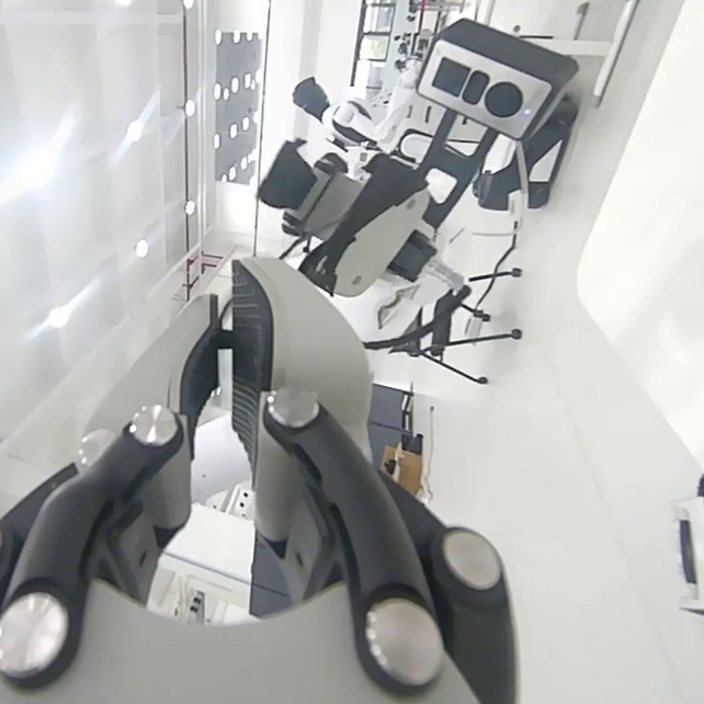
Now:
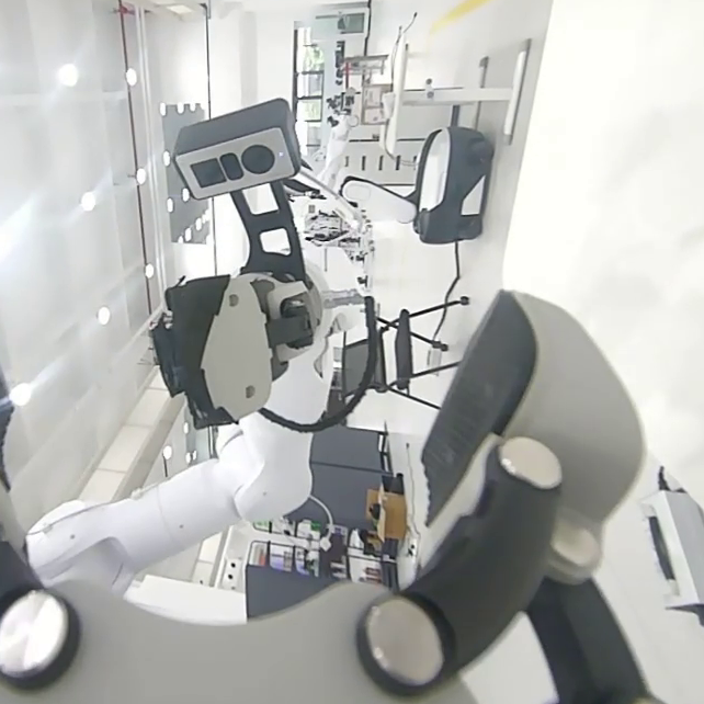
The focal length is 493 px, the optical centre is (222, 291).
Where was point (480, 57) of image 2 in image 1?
[579, 2]
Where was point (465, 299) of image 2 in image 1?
[517, 271]
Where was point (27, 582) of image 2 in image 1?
on the gripper
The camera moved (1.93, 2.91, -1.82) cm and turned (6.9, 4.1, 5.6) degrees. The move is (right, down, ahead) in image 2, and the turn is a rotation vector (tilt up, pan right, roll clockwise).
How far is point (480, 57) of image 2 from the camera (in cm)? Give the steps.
Match in image 1: (579, 2)
Lens distortion: small
Corrected for the turn = (579, 2) rotated by (-6.9, -4.1, -5.6) degrees = (485, 60)
Parallax in x = 485 − 480 = 5 px, too small to triangulate
Depth by eye ≈ 300.0 cm
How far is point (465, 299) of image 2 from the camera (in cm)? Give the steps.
Match in image 1: (517, 271)
Lens distortion: small
Corrected for the turn = (517, 271) rotated by (-6.9, -4.1, -5.6) degrees = (470, 304)
Parallax in x = 470 − 465 = 5 px, too small to triangulate
Depth by eye ≈ 296.2 cm
